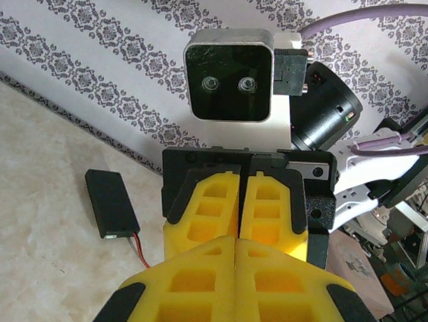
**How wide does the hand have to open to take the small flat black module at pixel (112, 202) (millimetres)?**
Around 67 millimetres, I'd say.

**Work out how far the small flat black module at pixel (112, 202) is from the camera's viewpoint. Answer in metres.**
Maybe 0.53 metres.

